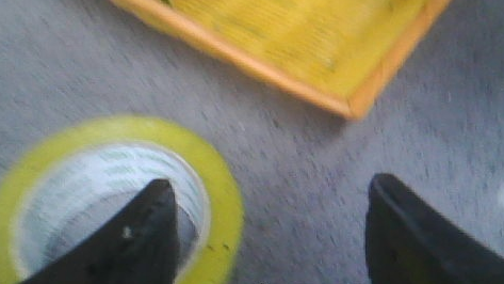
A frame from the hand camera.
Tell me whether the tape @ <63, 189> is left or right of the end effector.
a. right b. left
b
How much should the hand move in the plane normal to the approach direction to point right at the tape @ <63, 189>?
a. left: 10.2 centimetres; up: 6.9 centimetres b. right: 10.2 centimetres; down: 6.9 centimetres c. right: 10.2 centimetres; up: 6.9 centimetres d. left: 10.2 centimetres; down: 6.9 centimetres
d
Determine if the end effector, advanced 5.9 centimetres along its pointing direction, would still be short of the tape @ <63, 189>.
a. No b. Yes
b
